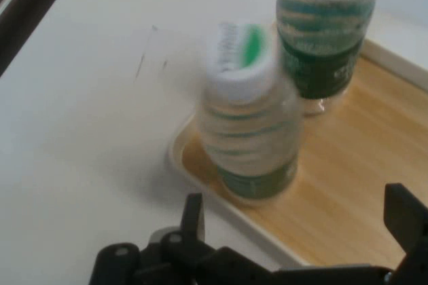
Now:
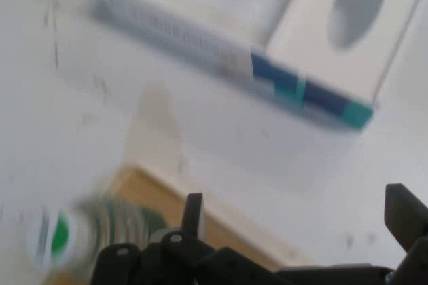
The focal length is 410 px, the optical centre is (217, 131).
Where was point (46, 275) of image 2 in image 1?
[191, 116]
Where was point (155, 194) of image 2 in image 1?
hidden
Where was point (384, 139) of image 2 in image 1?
out of view
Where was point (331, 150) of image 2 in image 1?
out of view
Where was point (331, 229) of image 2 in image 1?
out of view
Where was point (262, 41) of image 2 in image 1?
out of view
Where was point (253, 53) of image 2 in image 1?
out of view
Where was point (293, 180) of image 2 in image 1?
out of view
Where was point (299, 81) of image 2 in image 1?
out of view
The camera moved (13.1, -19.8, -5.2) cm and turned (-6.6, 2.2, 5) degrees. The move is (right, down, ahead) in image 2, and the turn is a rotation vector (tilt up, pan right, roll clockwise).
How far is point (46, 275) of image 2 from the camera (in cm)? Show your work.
In image 1: (191, 116)
Lens distortion: small
Corrected for the turn = (191, 116) rotated by (6.6, -2.2, -5) degrees = (171, 71)
Disparity in y = 71 - 275 = -204 px
Pixels from centre = 71 - 131 = -60 px
Depth = (focal length × move down - pixels from centre × move ahead) / disparity = (410 × (-19.8) - (-60) × (-5.2)) / (-204) = (-8118 - 312) / (-204) = -8430 / (-204) = 41.3 cm
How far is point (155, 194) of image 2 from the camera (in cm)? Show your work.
In image 1: hidden, so can't triangulate
Estimated depth ≈ 42.2 cm
